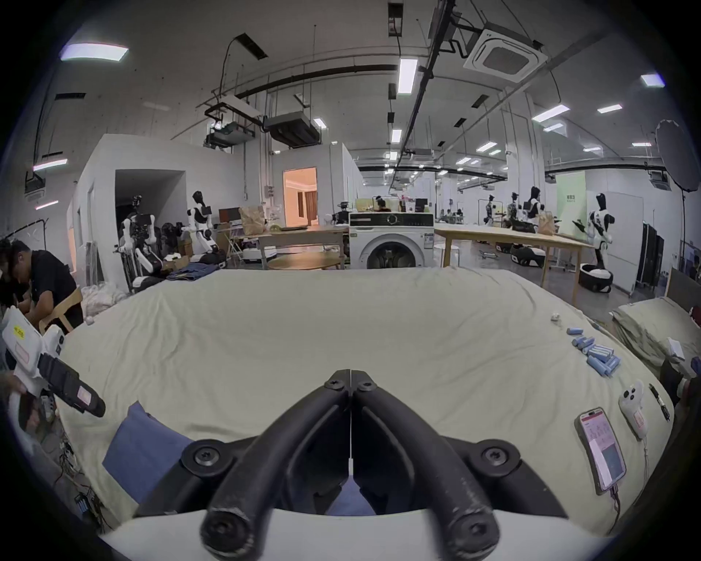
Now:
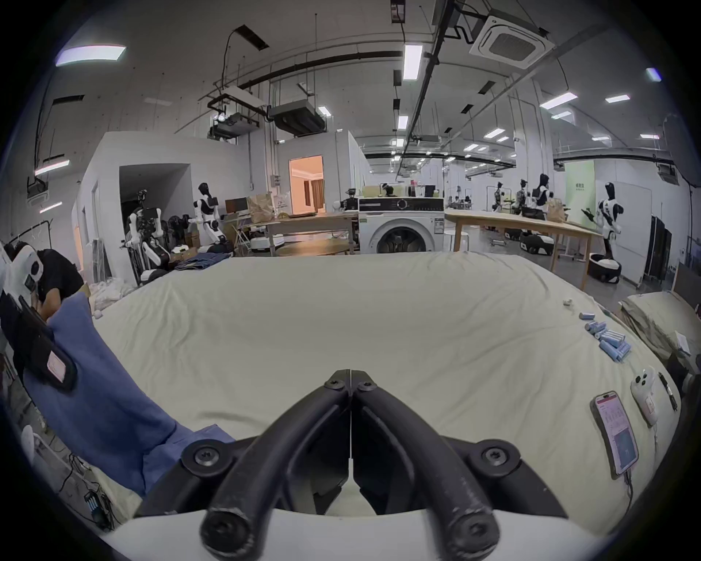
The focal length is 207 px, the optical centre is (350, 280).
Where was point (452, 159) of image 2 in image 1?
[445, 172]
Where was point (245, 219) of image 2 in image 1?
[237, 229]
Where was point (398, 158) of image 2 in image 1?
[391, 171]
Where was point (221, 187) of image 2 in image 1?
[215, 196]
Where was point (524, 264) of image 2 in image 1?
[513, 280]
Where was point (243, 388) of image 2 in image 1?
[232, 402]
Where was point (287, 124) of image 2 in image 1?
[282, 135]
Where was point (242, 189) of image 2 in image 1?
[236, 198]
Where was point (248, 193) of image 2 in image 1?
[242, 203]
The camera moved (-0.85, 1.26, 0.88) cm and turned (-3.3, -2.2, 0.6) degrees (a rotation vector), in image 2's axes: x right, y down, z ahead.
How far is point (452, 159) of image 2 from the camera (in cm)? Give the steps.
In image 1: (445, 172)
Lens distortion: too large to triangulate
Depth by eye ~ 612.6 cm
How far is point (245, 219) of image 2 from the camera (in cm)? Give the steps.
In image 1: (237, 229)
Lens distortion: too large to triangulate
Depth by eye ~ 436.9 cm
